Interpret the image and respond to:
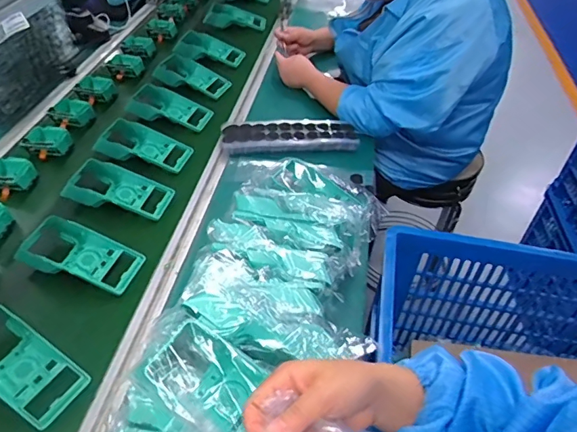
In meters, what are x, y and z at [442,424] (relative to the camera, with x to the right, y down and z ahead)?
(0.120, 0.163, 0.361)

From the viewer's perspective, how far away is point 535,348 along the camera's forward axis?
938mm

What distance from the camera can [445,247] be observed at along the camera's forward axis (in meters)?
0.802

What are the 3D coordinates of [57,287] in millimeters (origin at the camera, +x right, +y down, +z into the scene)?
(-373, 116, 750)

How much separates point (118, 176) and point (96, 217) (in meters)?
0.091

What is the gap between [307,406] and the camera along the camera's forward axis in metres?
0.343

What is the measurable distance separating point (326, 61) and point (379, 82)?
0.368m

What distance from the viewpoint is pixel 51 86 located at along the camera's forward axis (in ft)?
3.868

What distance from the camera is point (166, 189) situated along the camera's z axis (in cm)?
88.1

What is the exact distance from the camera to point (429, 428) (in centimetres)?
36.1

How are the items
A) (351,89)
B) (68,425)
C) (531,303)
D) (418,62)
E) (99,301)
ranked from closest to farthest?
(68,425), (99,301), (531,303), (418,62), (351,89)

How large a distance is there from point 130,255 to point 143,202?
5.01 inches

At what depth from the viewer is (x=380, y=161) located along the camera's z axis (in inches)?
48.61

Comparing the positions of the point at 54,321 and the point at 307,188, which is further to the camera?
the point at 307,188

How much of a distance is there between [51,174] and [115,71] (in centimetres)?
38.8

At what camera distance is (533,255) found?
775 millimetres

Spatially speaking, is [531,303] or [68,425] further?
[531,303]

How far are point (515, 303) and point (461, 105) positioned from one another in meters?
0.497

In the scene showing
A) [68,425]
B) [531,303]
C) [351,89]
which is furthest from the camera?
[351,89]

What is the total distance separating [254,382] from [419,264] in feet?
1.486

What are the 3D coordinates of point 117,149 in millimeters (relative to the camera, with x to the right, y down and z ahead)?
(-343, -133, 931)

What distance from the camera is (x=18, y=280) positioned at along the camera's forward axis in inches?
28.81

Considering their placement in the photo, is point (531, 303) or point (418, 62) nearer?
point (531, 303)
